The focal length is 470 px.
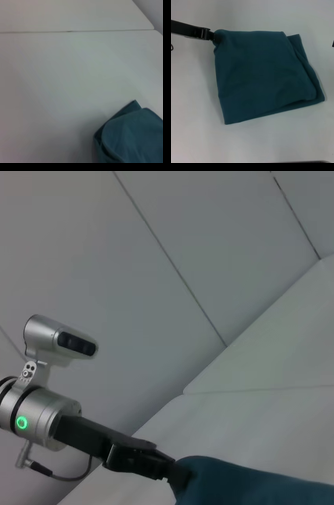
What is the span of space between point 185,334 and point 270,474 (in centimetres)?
63.1

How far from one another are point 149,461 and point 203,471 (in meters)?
0.06

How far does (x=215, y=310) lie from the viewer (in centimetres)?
114.5

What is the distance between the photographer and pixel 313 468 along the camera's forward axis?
52.0cm

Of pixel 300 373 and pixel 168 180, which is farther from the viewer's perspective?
pixel 168 180

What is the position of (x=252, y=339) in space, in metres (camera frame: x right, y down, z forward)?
(0.190, 0.004, 1.042)

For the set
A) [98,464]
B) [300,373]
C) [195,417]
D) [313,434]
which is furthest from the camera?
[98,464]

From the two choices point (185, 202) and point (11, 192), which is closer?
point (11, 192)

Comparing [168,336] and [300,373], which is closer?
[300,373]

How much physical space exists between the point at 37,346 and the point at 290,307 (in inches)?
26.72

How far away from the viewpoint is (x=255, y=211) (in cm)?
120.9

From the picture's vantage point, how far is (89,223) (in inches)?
39.92

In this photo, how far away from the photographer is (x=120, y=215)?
1.04m

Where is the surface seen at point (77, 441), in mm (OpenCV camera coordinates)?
(-98, 113, 525)

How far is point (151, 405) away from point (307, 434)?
0.53 metres

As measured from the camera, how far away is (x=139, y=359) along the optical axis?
3.466 ft

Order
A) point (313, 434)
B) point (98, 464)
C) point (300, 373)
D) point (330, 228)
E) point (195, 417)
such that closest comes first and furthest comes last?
point (313, 434)
point (300, 373)
point (195, 417)
point (98, 464)
point (330, 228)

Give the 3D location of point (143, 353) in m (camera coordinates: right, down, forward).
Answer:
(-0.052, 0.035, 1.063)

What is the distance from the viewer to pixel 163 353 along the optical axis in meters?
1.08

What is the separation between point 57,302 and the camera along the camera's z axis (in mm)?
983

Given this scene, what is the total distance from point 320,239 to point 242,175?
26.9cm

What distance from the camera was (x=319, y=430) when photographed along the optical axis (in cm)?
57.7

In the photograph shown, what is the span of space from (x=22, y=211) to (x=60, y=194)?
0.09 metres
